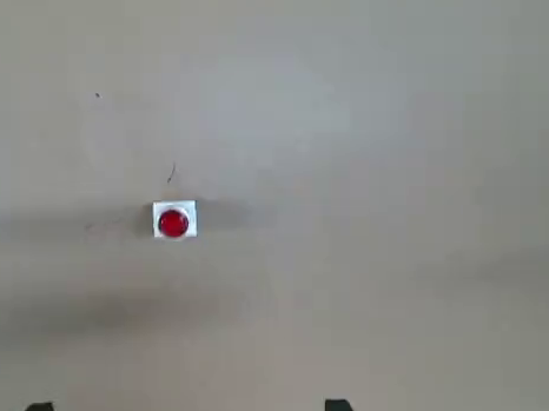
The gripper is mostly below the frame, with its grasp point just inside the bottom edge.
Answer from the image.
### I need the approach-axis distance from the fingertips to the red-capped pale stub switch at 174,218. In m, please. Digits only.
0.224

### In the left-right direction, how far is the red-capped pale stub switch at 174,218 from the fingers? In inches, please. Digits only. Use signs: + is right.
-1.1

